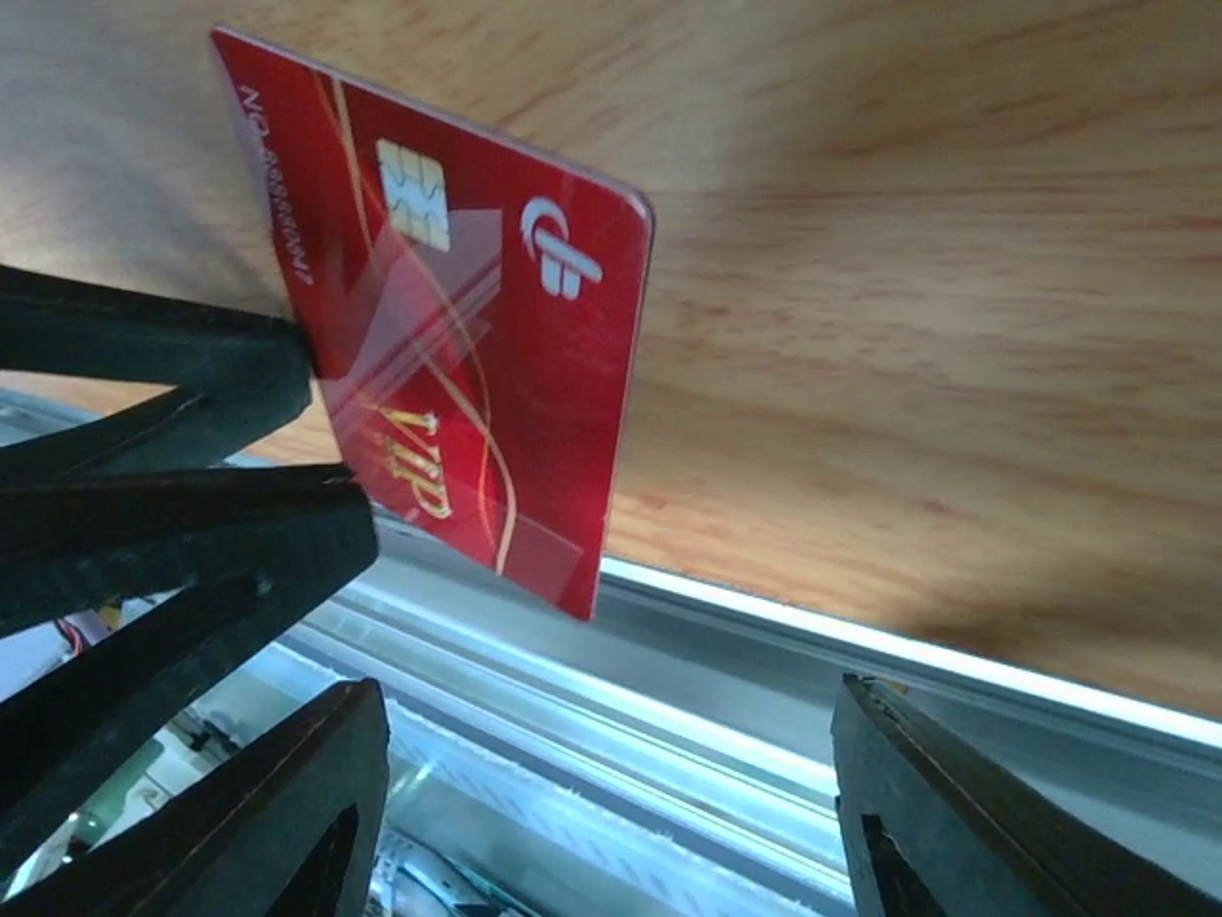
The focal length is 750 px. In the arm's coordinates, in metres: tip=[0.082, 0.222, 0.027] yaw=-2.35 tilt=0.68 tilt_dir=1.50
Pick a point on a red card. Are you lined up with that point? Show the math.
Red card: pixel (464, 268)
Where the gripper would land if it went straight down: (689, 591)
Gap right in the picture ≈ -0.032 m
Gap up in the picture ≈ 0.044 m
Picture right, in the arm's axes = (cos(yaw), sin(yaw)) = (cos(-2.35), sin(-2.35)) = (-0.703, -0.711)
Picture up, in the arm's axes = (-sin(yaw), cos(yaw)) = (0.711, -0.703)
Move = gap right × picture right + gap up × picture up = -0.032 × (-0.703, -0.711) + 0.044 × (0.711, -0.703) = (0.054, -0.008) m
Goal = tip + move = (0.082, 0.222) + (0.054, -0.008) = (0.136, 0.214) m
Length of the move = √(0.054² + (-0.008)²) = 0.055 m
Lined up (within 0.02 m)? 0.055 ≥ 0.02, so no
